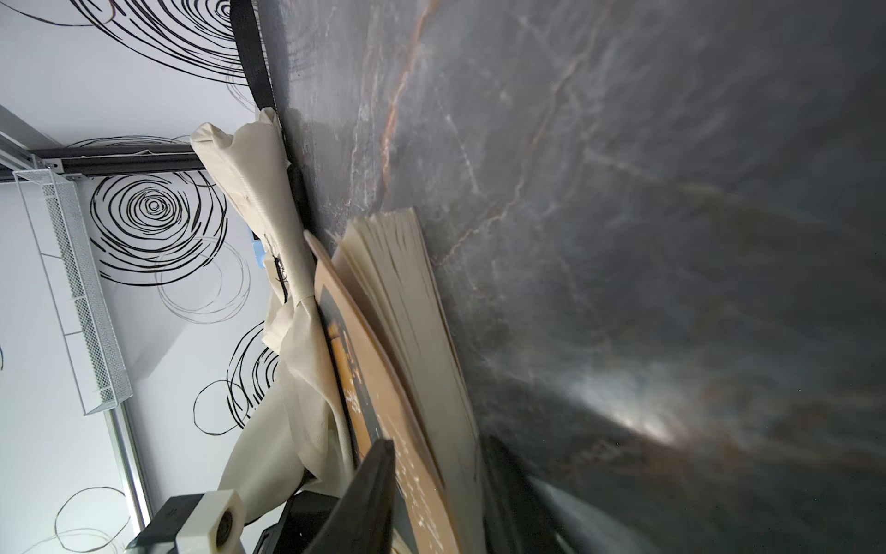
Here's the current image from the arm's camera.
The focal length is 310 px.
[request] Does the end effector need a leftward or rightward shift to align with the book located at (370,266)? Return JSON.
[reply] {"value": "left"}
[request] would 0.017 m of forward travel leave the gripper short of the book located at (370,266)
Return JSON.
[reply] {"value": true}
